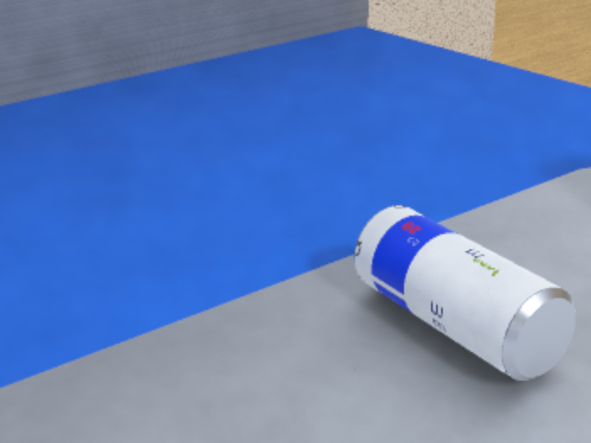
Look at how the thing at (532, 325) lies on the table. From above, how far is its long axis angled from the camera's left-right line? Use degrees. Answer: 57
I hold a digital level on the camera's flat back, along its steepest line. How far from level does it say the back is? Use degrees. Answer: 65
